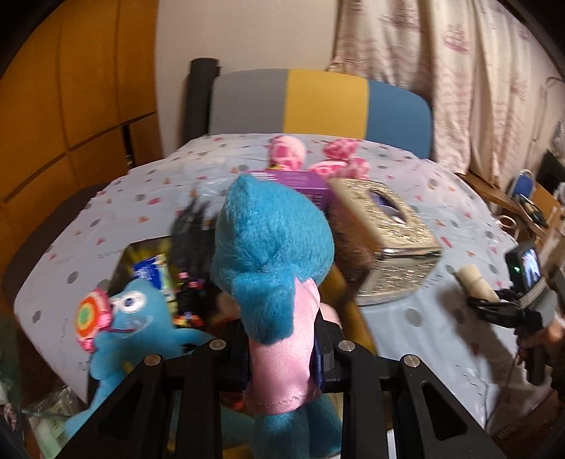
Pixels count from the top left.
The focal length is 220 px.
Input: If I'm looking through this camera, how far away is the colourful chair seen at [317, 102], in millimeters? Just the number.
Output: 812
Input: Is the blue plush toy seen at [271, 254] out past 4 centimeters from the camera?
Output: yes
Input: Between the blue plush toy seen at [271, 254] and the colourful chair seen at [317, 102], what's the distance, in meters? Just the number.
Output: 0.990
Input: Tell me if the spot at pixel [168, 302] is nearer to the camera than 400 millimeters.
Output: yes
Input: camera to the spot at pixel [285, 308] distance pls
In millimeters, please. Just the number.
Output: 73
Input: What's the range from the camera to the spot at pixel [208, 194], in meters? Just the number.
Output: 0.450
